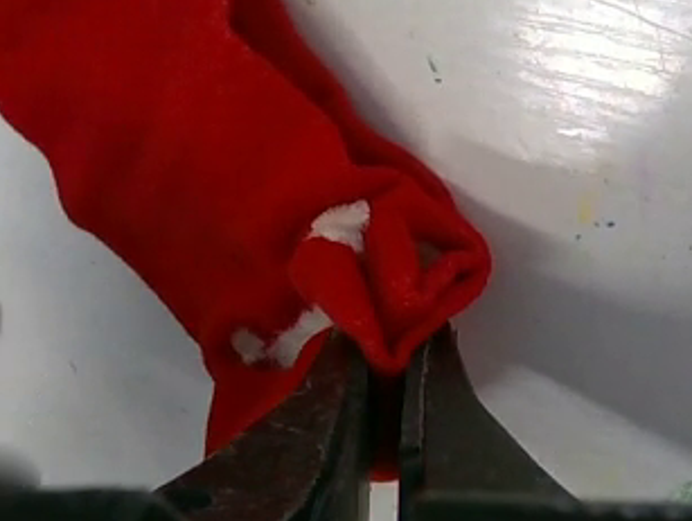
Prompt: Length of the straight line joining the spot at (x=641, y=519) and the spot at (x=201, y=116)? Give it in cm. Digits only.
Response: 13.3

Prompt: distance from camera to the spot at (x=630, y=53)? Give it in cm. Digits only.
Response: 11.6

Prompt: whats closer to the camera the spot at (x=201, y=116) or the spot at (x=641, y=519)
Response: spot at (x=641, y=519)

